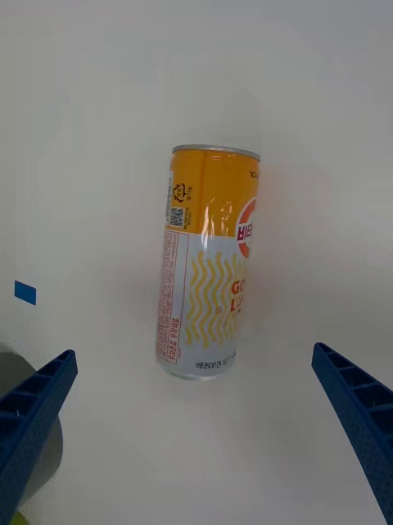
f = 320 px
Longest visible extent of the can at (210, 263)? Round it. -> My estimate is 13 cm.
